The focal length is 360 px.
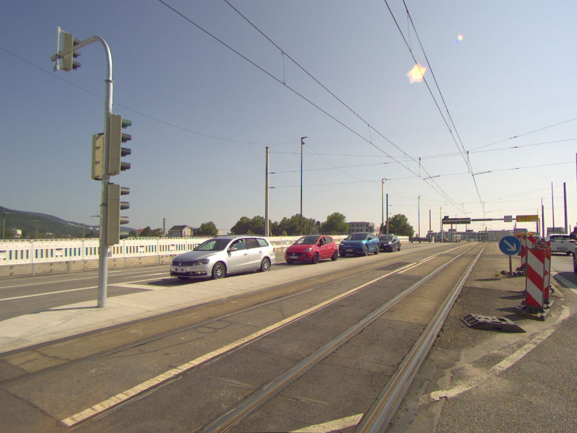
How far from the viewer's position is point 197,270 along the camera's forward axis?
11175 mm

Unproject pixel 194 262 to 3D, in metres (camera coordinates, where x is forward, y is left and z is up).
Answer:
(11.19, 2.97, -1.40)

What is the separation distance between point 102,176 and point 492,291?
29.6 ft

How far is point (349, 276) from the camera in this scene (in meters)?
11.3

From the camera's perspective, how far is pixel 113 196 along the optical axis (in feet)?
22.5

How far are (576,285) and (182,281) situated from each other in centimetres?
1139

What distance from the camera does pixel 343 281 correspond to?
10212mm

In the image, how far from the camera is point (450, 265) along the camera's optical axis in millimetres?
14695

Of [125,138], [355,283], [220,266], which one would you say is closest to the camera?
[125,138]

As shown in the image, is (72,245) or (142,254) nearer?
(72,245)

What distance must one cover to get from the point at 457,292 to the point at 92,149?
8.42 meters

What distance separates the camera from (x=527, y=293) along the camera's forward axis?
22.2 feet

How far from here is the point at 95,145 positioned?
698 cm

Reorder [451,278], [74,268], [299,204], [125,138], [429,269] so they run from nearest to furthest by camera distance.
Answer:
[125,138]
[451,278]
[429,269]
[74,268]
[299,204]

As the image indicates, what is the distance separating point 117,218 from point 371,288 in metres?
6.05

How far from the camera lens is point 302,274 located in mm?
11911

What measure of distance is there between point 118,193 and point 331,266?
366 inches

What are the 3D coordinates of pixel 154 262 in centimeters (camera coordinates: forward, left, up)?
(2020, 767, -254)

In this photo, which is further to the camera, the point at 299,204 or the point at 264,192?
the point at 299,204

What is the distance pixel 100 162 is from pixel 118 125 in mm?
801

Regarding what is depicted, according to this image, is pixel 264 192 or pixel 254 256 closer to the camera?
pixel 254 256

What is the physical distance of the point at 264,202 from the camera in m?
34.5

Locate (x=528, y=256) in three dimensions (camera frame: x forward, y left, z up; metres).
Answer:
(6.72, -4.48, -0.72)
